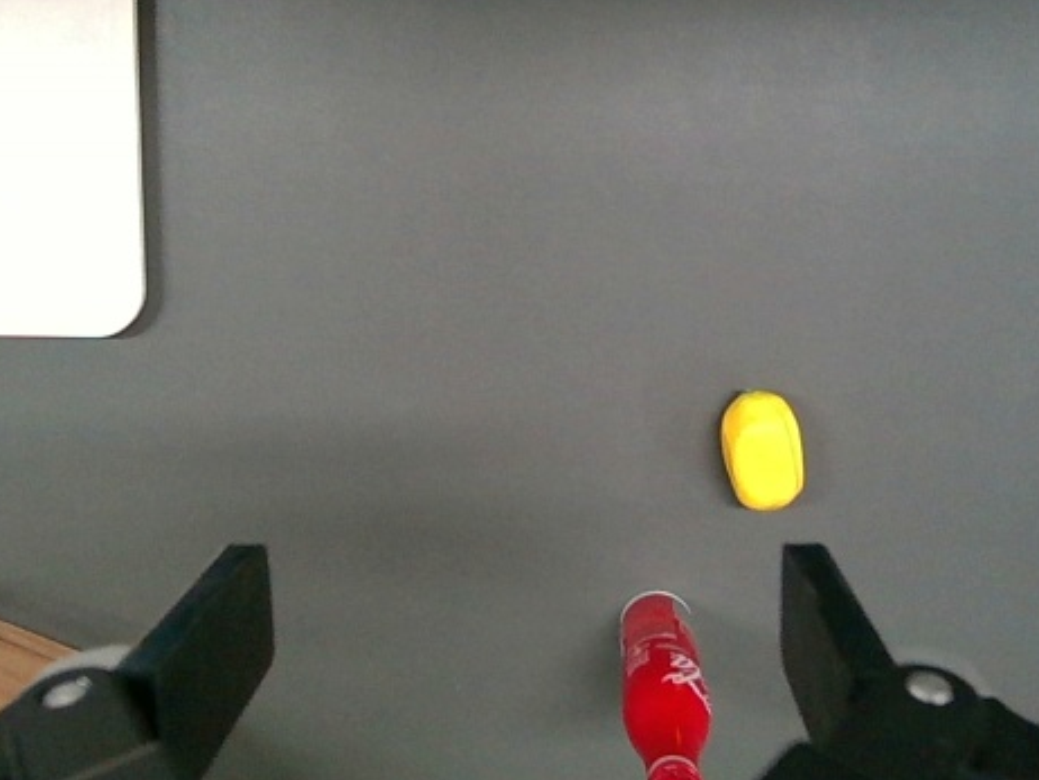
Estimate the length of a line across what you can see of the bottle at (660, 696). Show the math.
Physical size ≈ 4.8 cm
Edge pixels: (623, 698), (706, 695)
Apparent size = √((706 − 623)² + (698 − 695)²) = 83 px
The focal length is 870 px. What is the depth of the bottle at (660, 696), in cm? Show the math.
Depth = focal length × physical size / apparent size = 870 × 4.8 / 83 = 50.3 cm
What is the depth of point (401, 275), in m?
0.60
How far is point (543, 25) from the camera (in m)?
0.58
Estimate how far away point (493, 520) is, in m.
0.61
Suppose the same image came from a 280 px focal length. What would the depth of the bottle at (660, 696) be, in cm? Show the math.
Depth = focal length × physical size / apparent size = 280 × 4.8 / 83 = 16.2 cm
